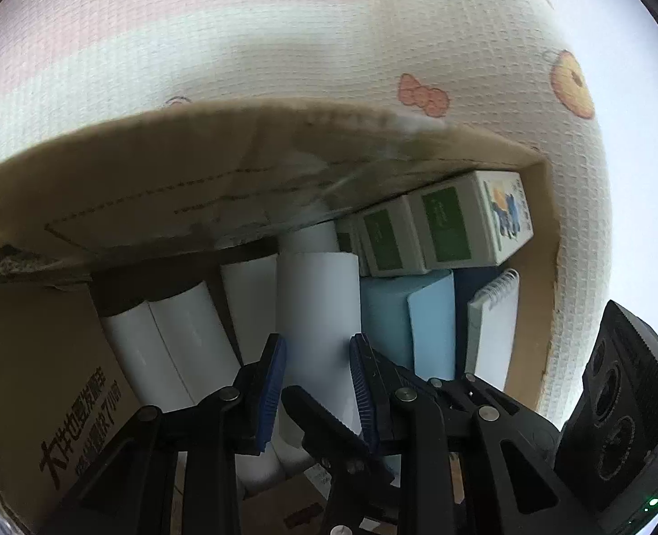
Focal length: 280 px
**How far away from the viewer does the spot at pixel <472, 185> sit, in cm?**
Maybe 12.0 centimeters.

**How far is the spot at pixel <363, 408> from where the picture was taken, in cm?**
I'd say 8.2 centimeters.

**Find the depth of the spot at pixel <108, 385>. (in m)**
Looks like 0.092 meters.

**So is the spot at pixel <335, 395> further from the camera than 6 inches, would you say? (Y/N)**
N

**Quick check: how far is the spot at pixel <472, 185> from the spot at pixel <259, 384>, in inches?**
It's about 5.1 inches.

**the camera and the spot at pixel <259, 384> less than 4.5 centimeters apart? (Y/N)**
N

